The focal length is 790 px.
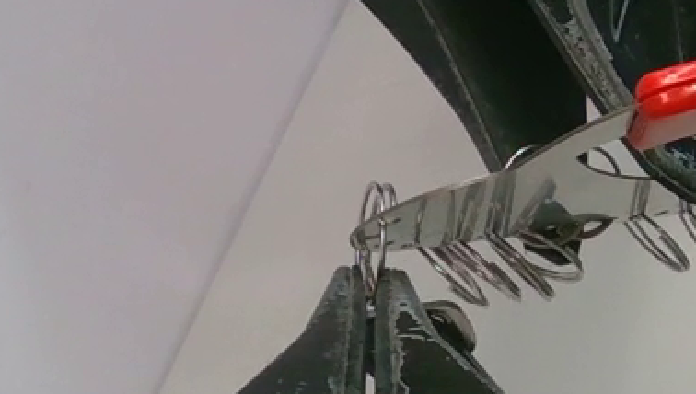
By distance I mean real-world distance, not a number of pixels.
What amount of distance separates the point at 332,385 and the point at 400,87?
2.627ft

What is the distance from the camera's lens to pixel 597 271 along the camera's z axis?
56.0cm

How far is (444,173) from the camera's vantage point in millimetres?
738

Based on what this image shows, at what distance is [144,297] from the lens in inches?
33.38

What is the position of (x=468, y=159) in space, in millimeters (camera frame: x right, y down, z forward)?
(112, -35, 728)

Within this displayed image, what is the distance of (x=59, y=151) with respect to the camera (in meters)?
0.800

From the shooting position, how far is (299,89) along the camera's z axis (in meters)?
1.027

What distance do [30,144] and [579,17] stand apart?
70.8cm

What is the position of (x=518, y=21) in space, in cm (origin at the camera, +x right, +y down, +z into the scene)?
(4.2, -4.3, 19.2)

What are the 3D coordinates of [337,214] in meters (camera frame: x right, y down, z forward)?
(-0.009, 0.018, 0.813)

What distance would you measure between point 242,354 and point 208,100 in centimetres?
31.0

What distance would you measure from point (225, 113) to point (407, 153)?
10.21 inches

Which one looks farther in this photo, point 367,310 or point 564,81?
point 564,81

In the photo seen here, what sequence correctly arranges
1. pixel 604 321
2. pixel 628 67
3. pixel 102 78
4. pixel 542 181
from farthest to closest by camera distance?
pixel 102 78
pixel 604 321
pixel 628 67
pixel 542 181

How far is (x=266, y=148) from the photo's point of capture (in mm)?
983

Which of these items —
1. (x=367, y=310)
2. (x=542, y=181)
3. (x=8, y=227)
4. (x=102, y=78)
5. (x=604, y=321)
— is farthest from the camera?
(x=102, y=78)

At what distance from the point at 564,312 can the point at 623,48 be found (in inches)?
16.00

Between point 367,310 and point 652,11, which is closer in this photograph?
point 367,310

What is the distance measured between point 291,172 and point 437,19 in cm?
73.1

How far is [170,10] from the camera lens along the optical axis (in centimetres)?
90.4

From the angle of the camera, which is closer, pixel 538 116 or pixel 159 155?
pixel 538 116

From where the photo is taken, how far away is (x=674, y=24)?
0.637 feet

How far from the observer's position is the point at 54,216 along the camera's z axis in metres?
0.790
